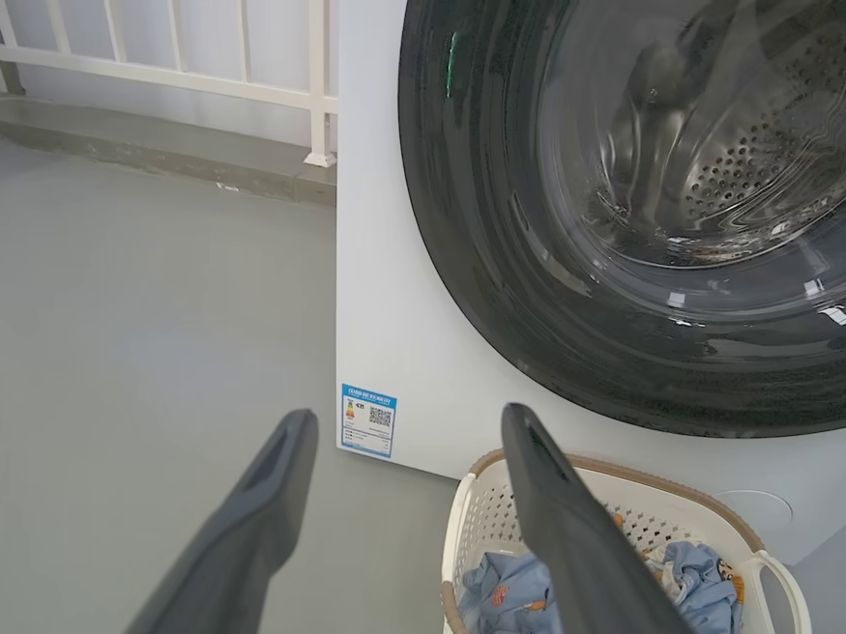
the blue label width (meters):
0.063
the door ↔ the white railing distance (meters):
1.108
range to the white railing (meters):
1.126
